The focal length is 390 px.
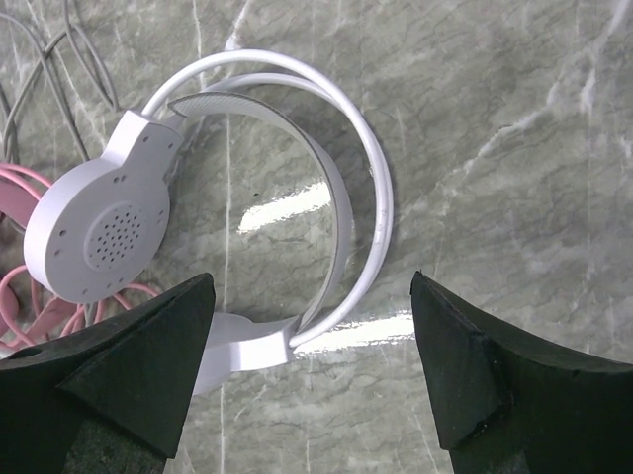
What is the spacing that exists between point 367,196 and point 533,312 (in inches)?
4.62

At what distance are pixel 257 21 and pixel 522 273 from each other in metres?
0.23

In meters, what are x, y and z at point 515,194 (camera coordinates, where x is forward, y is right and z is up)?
(0.214, 0.106, 0.023)

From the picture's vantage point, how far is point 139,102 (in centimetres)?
30.1

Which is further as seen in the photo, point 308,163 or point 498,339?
point 308,163

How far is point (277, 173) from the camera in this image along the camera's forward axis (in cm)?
26.6

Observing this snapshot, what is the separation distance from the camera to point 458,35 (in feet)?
0.70

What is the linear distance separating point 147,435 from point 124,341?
2.8 centimetres

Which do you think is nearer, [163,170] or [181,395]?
[181,395]

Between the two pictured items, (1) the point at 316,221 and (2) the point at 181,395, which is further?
(1) the point at 316,221

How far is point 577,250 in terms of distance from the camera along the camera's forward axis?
0.21 m

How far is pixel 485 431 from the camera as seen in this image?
8.0 centimetres

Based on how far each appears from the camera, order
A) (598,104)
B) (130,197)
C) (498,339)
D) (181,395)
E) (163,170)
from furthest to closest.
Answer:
1. (163,170)
2. (130,197)
3. (598,104)
4. (181,395)
5. (498,339)

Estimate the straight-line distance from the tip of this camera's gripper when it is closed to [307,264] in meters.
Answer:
0.12

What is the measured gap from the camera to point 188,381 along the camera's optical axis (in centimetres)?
12.1

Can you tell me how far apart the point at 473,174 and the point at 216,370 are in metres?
0.18

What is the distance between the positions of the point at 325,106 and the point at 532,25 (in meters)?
0.12

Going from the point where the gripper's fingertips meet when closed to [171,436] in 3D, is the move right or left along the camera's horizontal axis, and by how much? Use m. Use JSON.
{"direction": "left", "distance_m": 0.038}

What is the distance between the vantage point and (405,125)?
23.1 cm

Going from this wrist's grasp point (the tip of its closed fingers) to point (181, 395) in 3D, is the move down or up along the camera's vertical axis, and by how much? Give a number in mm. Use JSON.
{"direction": "down", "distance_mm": 30}

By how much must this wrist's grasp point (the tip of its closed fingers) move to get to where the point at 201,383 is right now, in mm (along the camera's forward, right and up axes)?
(64, -62, -64)

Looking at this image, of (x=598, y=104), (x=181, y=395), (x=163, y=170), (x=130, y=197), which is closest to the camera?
(x=181, y=395)

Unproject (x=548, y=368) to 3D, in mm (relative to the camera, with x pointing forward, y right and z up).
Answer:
(61, 35, -21)

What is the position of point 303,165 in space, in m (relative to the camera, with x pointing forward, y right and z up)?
(0.258, -0.014, 0.046)

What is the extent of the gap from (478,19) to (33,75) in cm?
36.4

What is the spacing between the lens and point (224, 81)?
0.27m

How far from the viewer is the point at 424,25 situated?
0.22 metres
